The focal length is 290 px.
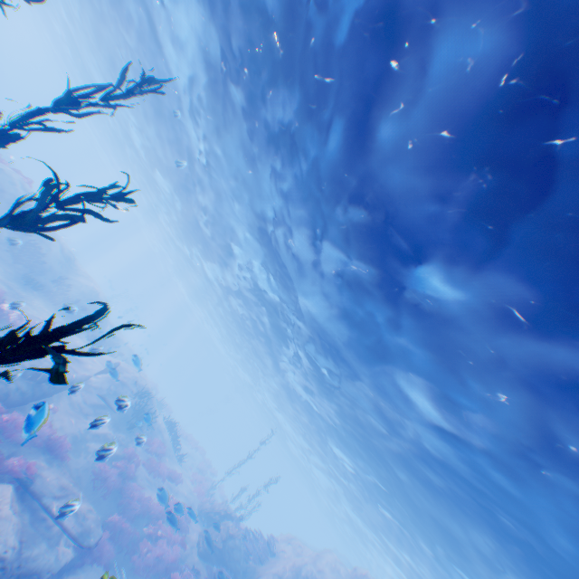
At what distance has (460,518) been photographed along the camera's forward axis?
13.4 m

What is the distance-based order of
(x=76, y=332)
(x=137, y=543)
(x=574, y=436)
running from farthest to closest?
(x=137, y=543)
(x=574, y=436)
(x=76, y=332)

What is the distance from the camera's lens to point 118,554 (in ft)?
41.2

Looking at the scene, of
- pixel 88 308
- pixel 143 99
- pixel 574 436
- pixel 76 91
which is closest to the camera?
pixel 76 91

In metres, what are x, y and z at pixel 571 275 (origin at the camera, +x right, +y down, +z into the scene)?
(5.30, -0.26, 5.45)

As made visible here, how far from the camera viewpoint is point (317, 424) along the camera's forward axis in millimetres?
26078

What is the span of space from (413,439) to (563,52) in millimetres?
13797

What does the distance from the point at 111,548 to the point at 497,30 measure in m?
19.8

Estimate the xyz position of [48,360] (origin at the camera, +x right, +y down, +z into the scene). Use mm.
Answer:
(-12382, 3647, 14867)

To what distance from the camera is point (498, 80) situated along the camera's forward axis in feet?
16.2

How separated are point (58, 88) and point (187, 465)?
89.0 meters

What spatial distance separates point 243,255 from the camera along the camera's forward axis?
1984 cm

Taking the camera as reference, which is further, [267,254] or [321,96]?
[267,254]

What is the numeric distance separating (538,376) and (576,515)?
15.4 ft

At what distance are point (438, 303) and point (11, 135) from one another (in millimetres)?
10449

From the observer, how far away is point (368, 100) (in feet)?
23.0

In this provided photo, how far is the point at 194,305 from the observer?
59.8m

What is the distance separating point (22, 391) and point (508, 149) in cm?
1713

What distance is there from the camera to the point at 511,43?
15.1ft

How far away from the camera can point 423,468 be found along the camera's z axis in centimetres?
1380

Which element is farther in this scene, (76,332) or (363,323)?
(363,323)

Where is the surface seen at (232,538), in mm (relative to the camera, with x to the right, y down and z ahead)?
(-3201, 14111, 16391)

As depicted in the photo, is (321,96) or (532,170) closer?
(532,170)
